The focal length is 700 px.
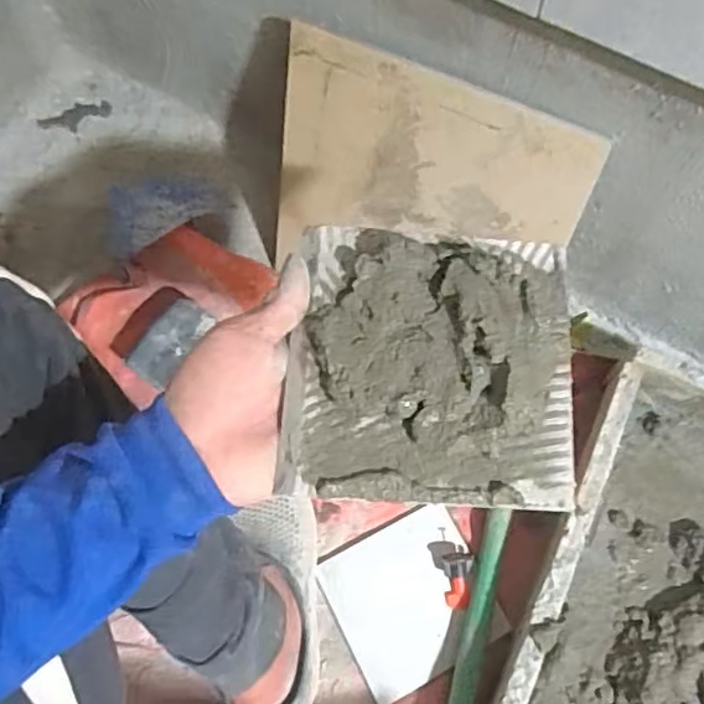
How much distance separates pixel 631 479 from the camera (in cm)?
70.8

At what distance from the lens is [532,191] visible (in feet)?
2.074

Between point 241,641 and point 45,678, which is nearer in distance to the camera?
point 45,678

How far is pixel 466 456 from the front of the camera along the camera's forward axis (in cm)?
34.3

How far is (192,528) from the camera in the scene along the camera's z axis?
0.347 metres

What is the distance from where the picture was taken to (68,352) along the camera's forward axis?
1.387ft

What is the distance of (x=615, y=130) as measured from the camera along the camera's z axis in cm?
56.4

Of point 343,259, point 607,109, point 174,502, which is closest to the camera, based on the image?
point 174,502

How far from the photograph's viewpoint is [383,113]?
0.650m

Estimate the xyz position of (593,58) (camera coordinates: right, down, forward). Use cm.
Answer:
(18.0, -21.9, 51.1)

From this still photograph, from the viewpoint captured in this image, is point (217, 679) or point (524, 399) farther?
point (217, 679)

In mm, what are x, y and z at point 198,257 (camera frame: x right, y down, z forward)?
(-160, -100, 769)

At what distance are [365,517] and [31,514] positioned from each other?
452 mm

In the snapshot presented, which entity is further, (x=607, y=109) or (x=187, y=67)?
(x=187, y=67)

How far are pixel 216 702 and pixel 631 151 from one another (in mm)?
625

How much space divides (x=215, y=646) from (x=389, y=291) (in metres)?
0.350

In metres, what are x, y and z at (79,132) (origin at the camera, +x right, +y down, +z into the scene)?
(-0.342, -0.279, 0.941)

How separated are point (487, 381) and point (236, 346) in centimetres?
12.6

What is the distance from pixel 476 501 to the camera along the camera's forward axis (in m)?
0.336

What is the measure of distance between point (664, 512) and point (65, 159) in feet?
2.720

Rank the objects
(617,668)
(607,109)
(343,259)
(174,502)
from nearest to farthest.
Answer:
(174,502) → (343,259) → (607,109) → (617,668)

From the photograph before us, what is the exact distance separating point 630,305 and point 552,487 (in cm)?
48.2

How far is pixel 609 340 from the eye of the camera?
79.2 cm
